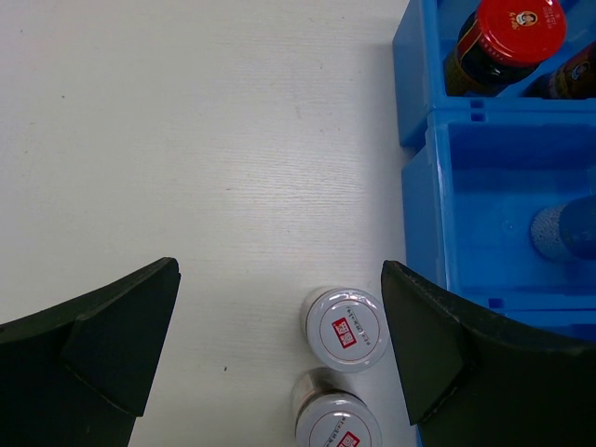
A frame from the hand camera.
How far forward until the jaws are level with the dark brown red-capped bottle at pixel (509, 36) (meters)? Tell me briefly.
Approx. 0.194 metres.
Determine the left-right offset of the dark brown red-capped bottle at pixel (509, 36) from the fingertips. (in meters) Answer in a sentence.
It's 0.164 metres to the right.
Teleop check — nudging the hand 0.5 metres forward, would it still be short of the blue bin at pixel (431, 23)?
No.
